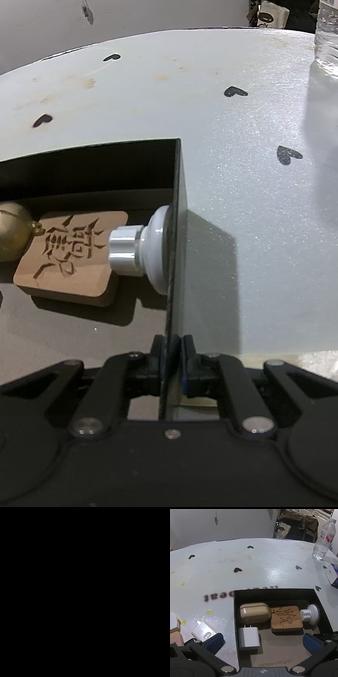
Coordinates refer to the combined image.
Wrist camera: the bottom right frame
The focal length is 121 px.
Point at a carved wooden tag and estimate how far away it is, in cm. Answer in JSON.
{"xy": [287, 619], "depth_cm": 27.4}
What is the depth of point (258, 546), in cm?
49.5
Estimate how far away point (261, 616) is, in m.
0.254
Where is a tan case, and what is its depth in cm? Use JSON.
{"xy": [254, 613], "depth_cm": 25.0}
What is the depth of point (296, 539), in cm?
108.5
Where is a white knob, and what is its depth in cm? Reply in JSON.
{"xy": [311, 614], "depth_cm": 26.8}
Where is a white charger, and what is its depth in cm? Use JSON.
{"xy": [248, 638], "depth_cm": 23.0}
